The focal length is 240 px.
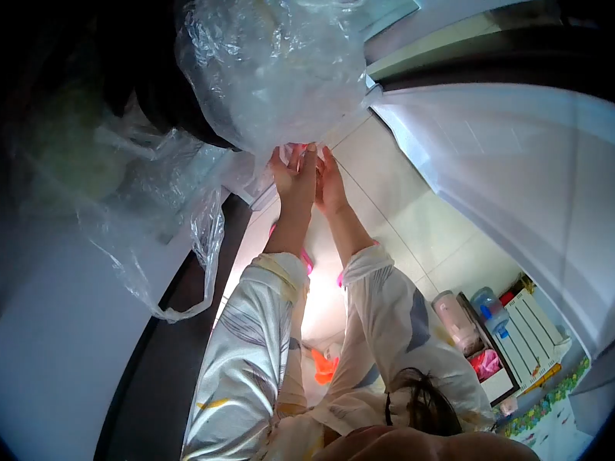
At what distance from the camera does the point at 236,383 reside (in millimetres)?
215

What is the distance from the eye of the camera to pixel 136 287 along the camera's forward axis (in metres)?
0.14

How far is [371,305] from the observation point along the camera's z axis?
0.35 meters

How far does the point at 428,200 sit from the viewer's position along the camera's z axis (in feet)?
2.92

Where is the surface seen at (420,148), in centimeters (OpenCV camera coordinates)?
(36.8, -26.4, 67.2)

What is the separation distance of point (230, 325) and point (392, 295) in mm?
243

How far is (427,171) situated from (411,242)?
1.202 ft

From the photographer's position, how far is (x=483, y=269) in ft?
3.54

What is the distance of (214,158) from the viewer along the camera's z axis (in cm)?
22.1

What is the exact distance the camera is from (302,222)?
336 millimetres

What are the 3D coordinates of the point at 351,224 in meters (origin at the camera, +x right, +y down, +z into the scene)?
(0.076, -0.011, 0.409)

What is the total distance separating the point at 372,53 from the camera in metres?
0.38

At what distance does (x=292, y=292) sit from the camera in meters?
0.31

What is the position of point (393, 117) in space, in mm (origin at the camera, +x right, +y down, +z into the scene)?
(263, -338, 620)
